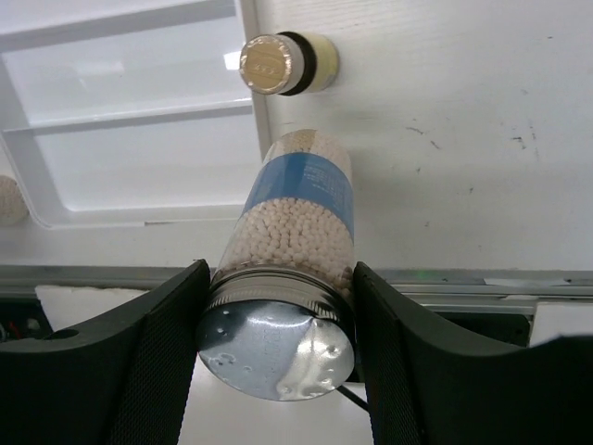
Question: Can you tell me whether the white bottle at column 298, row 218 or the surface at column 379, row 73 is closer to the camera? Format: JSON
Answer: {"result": "white bottle at column 298, row 218"}

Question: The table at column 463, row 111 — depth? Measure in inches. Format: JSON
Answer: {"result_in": 12.0}

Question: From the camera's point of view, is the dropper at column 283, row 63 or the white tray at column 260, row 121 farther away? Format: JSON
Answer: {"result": "white tray"}

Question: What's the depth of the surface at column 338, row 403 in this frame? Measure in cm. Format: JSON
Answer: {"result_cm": 46.9}

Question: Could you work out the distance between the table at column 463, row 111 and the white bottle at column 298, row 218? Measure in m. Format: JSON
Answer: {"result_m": 0.233}

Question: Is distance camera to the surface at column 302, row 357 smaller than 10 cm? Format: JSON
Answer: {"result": false}

